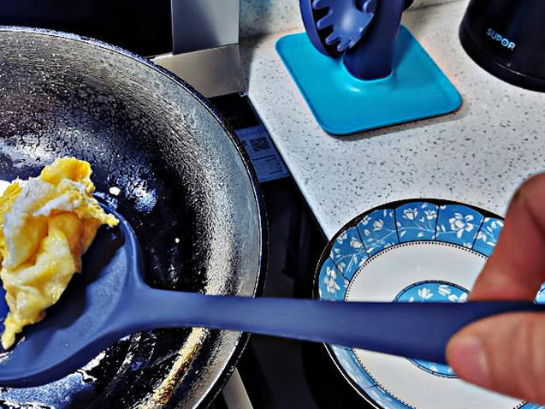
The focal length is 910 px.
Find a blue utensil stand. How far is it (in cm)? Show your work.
Location: (368, 96)
Endpoints: (293, 79), (461, 99)
Apparent span = √((461 - 293)² + (99 - 79)²) = 169 px
True span ≈ 12.4 cm
Distance from the camera = focal length · true span / apparent span = 910 · 12.4 / 169 = 66.8 cm
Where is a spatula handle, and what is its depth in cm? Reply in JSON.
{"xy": [339, 318], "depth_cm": 37.1}
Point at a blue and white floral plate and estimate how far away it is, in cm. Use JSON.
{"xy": [425, 275], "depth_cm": 56.6}
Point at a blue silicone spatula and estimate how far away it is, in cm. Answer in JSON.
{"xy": [149, 306], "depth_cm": 45.9}
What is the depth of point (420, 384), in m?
0.515
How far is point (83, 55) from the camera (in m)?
0.549
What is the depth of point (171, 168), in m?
0.560
